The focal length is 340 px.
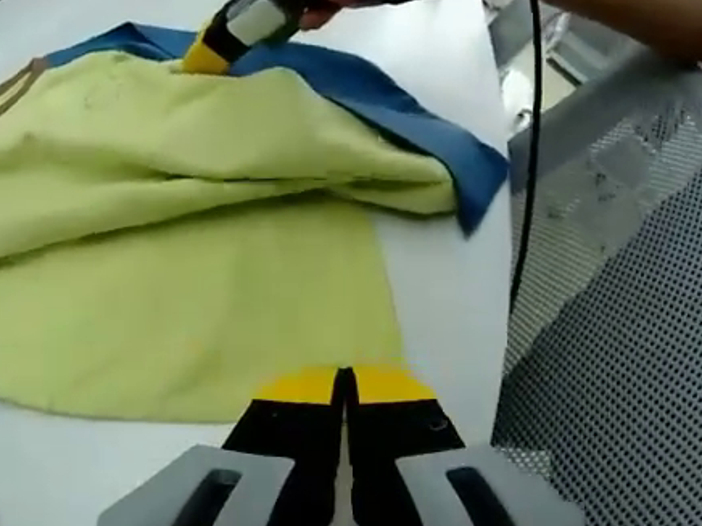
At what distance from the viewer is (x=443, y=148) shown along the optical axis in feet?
0.580

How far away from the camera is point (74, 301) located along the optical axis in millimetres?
108

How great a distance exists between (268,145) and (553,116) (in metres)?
0.224

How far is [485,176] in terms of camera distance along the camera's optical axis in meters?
0.192

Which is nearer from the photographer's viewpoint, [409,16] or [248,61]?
[248,61]

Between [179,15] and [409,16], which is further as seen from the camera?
[409,16]

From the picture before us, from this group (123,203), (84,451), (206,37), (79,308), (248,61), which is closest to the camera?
(84,451)

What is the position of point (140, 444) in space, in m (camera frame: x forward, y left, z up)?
(0.092, 0.073, -0.068)

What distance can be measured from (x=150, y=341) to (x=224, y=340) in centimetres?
3.0

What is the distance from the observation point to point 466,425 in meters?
0.128

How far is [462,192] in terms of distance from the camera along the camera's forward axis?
0.173m

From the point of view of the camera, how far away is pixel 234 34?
0.145 metres

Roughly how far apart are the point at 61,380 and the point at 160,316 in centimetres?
5.3

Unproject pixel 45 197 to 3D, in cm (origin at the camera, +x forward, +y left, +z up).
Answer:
(12.5, 16.1, 2.8)

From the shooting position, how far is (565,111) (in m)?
0.210

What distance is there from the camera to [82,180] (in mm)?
136

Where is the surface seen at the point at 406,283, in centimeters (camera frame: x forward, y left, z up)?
(15.4, -2.5, -1.0)

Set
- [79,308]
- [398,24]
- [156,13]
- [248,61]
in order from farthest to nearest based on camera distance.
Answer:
[398,24], [156,13], [248,61], [79,308]

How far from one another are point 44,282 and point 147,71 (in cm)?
16.5

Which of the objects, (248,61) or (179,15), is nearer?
(248,61)

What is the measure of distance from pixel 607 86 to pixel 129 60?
0.368m

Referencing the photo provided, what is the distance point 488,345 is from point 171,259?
147mm

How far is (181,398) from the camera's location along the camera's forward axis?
10.6 cm
